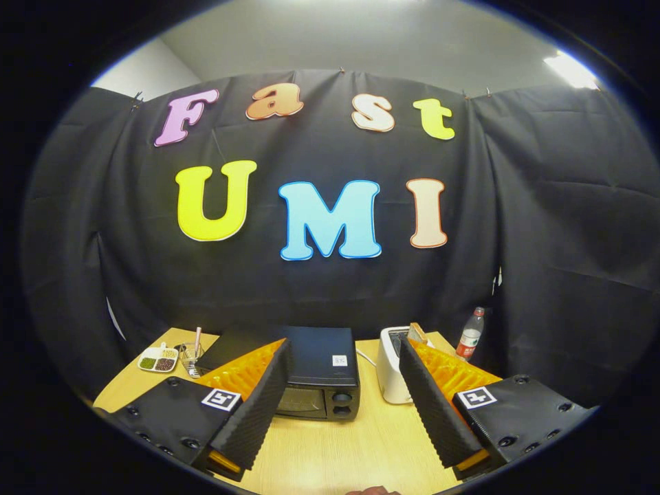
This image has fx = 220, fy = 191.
What's the camera depth reading for the black toaster oven at (320, 375)? Measure in mm. Format: JSON
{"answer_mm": 325}
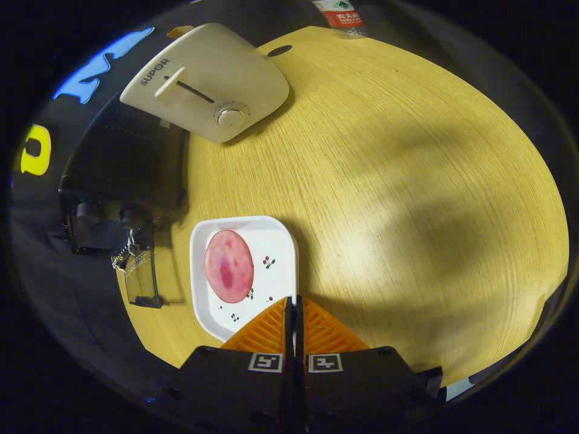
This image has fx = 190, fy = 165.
What's the camera depth reading for the point at (259, 325)? Measure in mm. Format: JSON
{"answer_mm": 100}
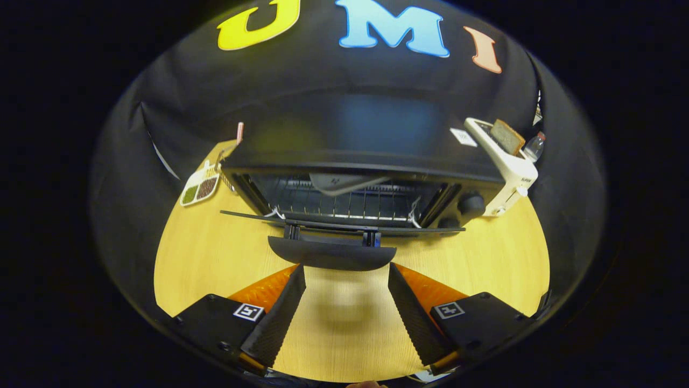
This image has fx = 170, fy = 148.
What's the camera depth reading for the point at (444, 289)? Measure in mm. Format: JSON
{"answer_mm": 87}
